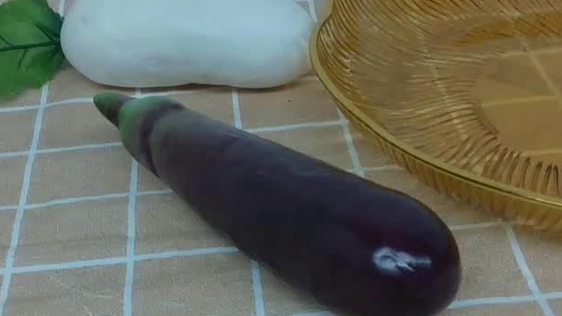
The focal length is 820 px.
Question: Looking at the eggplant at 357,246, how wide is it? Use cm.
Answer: 4 centimeters

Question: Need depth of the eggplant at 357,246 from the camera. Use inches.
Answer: 10 inches

